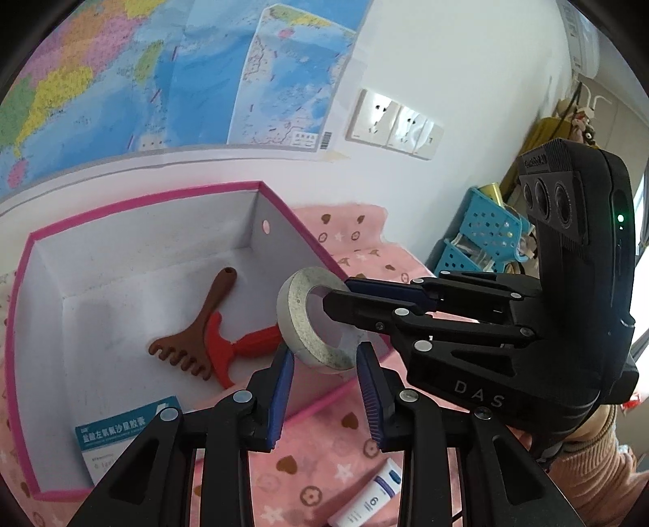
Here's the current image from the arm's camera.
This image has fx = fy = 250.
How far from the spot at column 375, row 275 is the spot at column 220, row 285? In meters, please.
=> ~0.244 meters.
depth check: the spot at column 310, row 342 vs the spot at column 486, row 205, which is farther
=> The spot at column 486, row 205.
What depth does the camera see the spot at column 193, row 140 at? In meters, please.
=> ~0.213 meters.
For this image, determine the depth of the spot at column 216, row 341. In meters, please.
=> ~0.222 meters.
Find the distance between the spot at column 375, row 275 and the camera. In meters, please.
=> ~0.403 meters.
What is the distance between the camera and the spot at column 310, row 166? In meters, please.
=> ~0.336 meters.
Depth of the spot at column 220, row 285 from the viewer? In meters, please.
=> ~0.268 meters.
